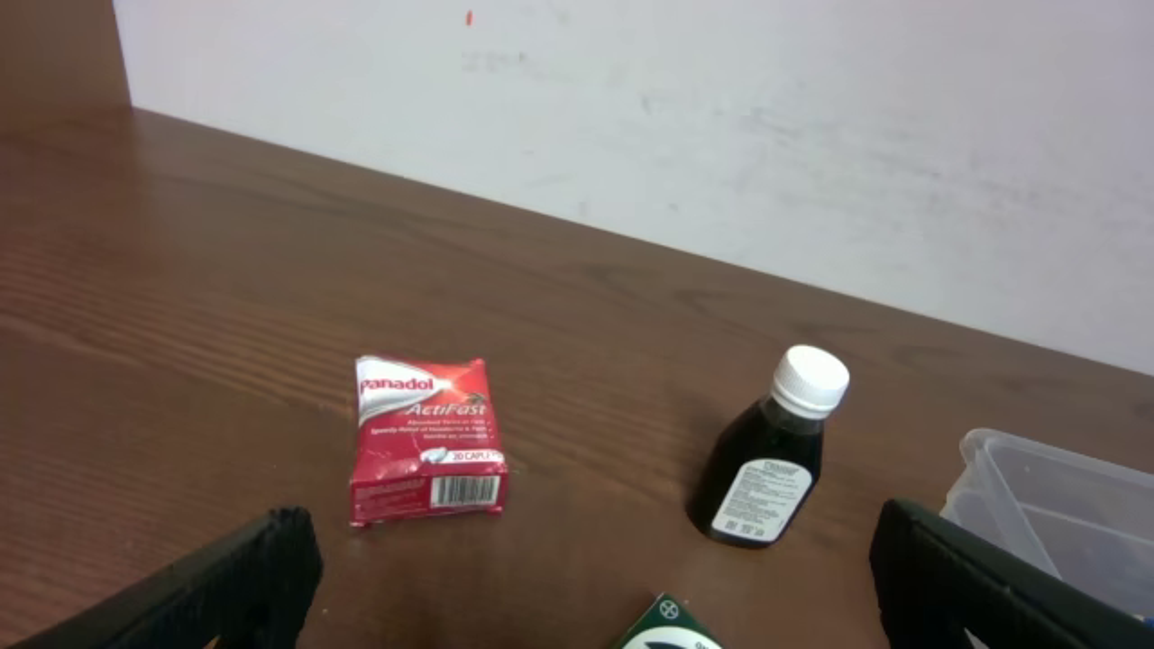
**Question:** If the bottle at (763, 467) were pushed directly toward the centre of the photo, which way would it move in the image, left or right?
A) right
B) left
**Answer:** B) left

**Question:** Is it a mistake to think the white cap at (812, 377) is smaller in real life than the red box at (430, 471)?
A) yes
B) no
**Answer:** B) no

**Question:** Is the white cap at (812, 377) closer to the image's left edge than to its right edge?
A) no
B) yes
**Answer:** A) no

**Question:** If someone assumed the white cap at (812, 377) was exactly as large as the red box at (430, 471), would they overestimate or underestimate the size of the white cap at (812, 377)?
A) underestimate
B) overestimate
**Answer:** B) overestimate

